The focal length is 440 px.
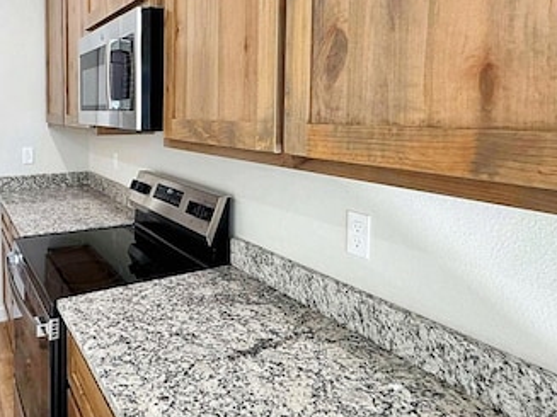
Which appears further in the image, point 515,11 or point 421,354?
point 421,354

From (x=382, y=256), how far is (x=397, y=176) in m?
0.45

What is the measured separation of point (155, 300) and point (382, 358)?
0.60m

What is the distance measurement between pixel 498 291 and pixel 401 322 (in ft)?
0.73

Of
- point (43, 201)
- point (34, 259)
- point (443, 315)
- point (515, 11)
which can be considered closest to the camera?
point (515, 11)

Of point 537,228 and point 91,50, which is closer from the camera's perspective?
point 537,228

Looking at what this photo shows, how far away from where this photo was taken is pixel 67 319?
115 centimetres

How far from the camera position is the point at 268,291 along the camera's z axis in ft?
4.55

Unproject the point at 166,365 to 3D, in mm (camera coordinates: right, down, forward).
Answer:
(-248, 324, 973)

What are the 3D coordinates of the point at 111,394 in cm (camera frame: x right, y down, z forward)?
(-33, 35, 88)

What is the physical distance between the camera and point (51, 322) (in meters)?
1.19

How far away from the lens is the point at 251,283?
1443mm

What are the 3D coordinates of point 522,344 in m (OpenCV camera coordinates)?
(0.42, 0.23, 0.93)

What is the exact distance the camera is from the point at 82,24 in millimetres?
1822

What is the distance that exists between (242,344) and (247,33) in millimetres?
704

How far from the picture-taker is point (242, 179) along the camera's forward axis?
1518 millimetres

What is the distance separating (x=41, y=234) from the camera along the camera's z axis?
184 cm

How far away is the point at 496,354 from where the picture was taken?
943mm

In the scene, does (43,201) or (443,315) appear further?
(43,201)

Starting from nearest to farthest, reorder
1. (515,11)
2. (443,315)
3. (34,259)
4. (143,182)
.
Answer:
(515,11) → (443,315) → (34,259) → (143,182)

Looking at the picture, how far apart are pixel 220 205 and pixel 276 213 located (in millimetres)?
255

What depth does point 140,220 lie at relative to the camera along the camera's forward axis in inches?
77.5

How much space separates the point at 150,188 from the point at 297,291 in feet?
3.07
